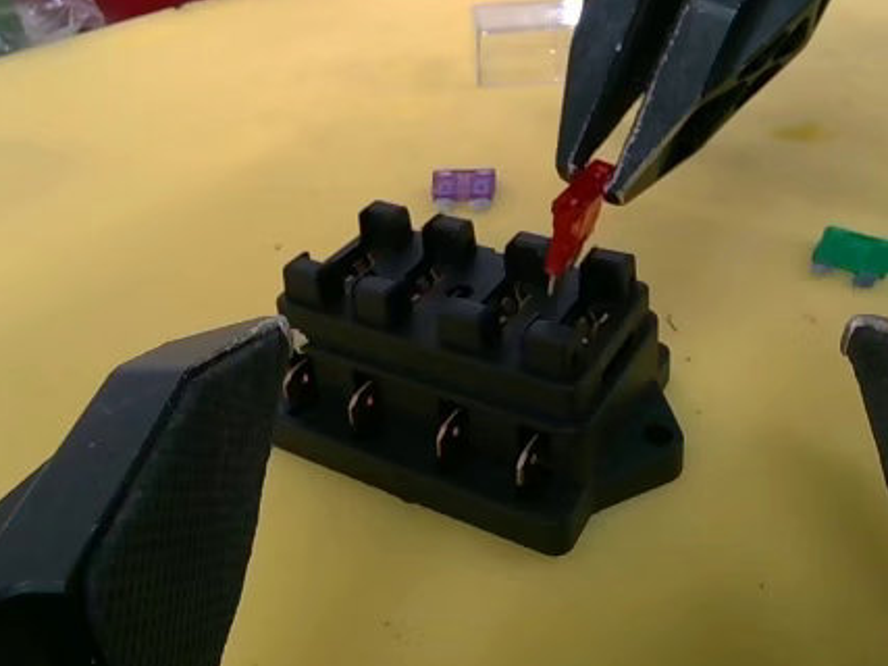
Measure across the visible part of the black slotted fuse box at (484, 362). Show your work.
Actual size ≈ 4.9 cm
Opposite edges: (452, 516), (510, 243)
Apparent size = sqrt((510 - 452)^2 + (516 - 243)^2) = 279 px
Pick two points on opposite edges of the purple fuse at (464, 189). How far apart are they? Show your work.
Actual size ≈ 1.9 cm
Opposite edges: (431, 191), (495, 188)
Apparent size = sqrt((495 - 431)^2 + (191 - 188)^2) = 64 px
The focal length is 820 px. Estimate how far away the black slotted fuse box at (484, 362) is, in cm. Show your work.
Depth = focal length * actual size / apparent size = 820 * 4.9 / 279 = 14.4 cm
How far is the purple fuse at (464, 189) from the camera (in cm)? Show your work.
Depth = focal length * actual size / apparent size = 820 * 1.9 / 64 = 24.3 cm
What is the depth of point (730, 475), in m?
0.144
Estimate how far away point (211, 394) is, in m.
0.077
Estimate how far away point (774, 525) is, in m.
0.133
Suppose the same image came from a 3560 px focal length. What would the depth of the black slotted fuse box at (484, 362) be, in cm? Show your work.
Depth = focal length * actual size / apparent size = 3560 * 4.9 / 279 = 62.5 cm
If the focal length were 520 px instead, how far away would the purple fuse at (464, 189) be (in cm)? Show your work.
Depth = focal length * actual size / apparent size = 520 * 1.9 / 64 = 15.4 cm
